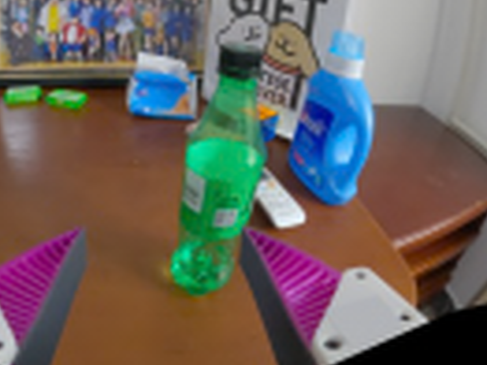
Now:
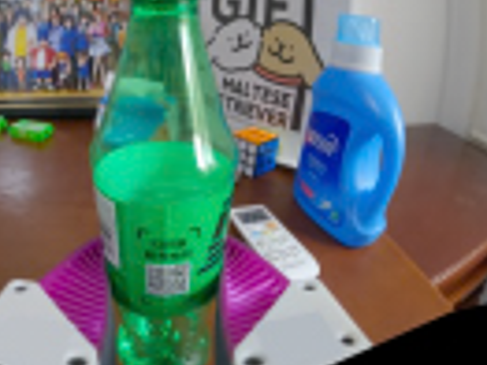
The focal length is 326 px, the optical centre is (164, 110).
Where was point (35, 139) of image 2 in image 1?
[72, 107]
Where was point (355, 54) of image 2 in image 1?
[342, 64]
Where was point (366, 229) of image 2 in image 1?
[341, 192]
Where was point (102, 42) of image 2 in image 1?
[128, 21]
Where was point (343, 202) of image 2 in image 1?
[325, 171]
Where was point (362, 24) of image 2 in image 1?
[350, 41]
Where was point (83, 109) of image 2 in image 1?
[112, 80]
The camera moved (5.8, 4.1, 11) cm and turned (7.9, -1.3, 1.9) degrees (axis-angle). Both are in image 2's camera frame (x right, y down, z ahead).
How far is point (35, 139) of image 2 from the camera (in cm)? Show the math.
In image 1: (72, 107)
Lens distortion: too large to triangulate
Estimated depth ≈ 57.0 cm
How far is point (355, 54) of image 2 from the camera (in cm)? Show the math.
In image 1: (342, 64)
Lens distortion: too large to triangulate
Estimated depth ≈ 29.6 cm
